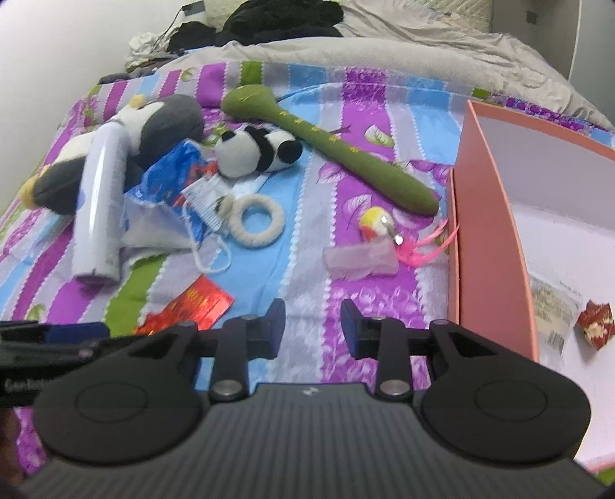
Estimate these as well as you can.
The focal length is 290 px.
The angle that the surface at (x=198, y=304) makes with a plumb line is 86°.
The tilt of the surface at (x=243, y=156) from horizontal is 73°.
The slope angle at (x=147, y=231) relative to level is 59°.
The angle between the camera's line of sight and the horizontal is 51°.
